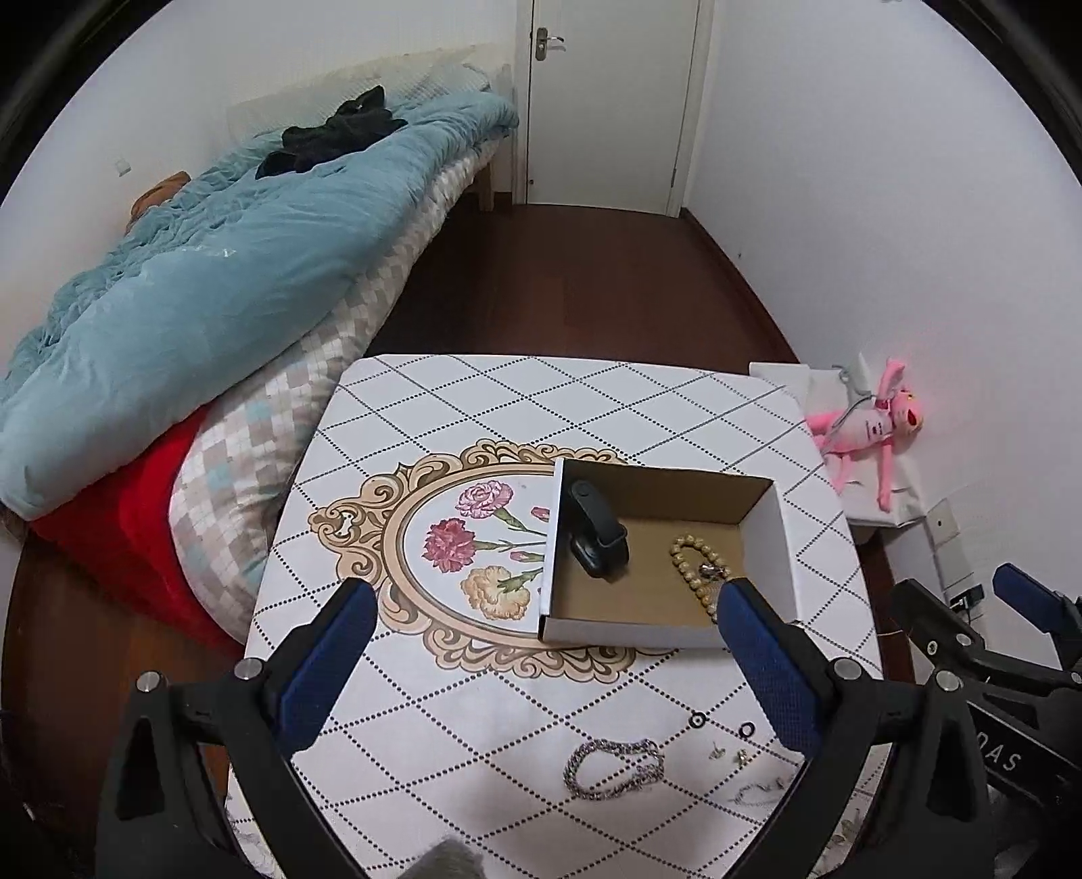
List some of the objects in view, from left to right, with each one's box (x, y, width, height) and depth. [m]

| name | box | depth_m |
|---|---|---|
| white cardboard box | [538, 459, 259, 190] | 0.300 |
| silver chain bracelet | [564, 739, 100, 62] | 0.219 |
| black smartwatch | [564, 479, 66, 99] | 0.287 |
| pink plush toy | [807, 360, 116, 152] | 0.609 |

